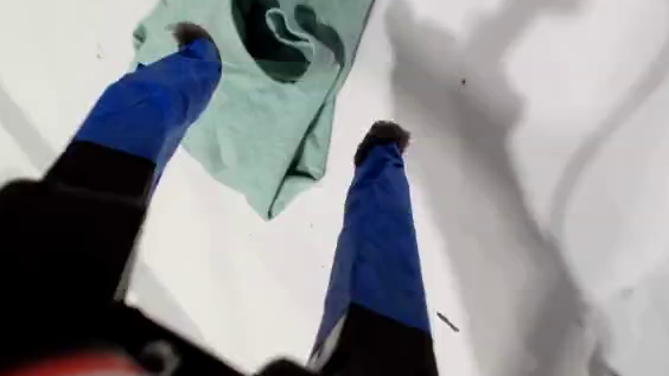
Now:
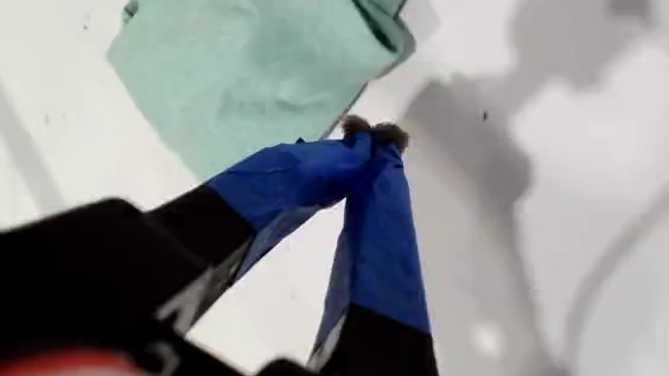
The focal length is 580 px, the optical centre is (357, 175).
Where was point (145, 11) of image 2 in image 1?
[153, 35]
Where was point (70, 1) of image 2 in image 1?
[81, 36]
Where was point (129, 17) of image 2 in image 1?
[140, 42]
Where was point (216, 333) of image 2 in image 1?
[262, 308]
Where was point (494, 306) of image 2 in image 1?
[500, 236]
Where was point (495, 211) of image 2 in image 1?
[487, 154]
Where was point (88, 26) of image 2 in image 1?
[101, 55]
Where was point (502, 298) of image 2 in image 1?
[506, 228]
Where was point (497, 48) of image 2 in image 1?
[466, 11]
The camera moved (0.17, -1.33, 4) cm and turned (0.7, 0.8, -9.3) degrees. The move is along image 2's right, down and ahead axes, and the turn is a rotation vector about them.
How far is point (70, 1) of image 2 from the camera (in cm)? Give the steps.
In image 1: (81, 36)
Lens distortion: small
Corrected for the turn = (81, 36) rotated by (-0.7, -0.8, 9.3) degrees = (98, -1)
Shift in x = 98 − 70 = 28 px
Pixels from centre = 98 − 357 = -259 px
Depth = (focal length × move right − pixels from centre × move ahead) ÷ shift = (580 × 0.17 − (-259) × 4) ÷ 28 = (98.6 − (-1036)) ÷ 28 = 1134.6 ÷ 28 = 40.5 cm
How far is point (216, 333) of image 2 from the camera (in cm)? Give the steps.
In image 1: (262, 308)
Lens distortion: small
Corrected for the turn = (262, 308) rotated by (-0.7, -0.8, 9.3) degrees = (232, 298)
Shift in y = 298 − 333 = -35 px
Pixels from centre = 298 − 175 = 123 px
Depth = (focal length × move down − pixels from centre × move ahead) ÷ shift = (580 × (-1.33) − 123 × 4) ÷ (-35) = (-771.4 − 492) ÷ (-35) = -1263.4 ÷ (-35) = 36.1 cm
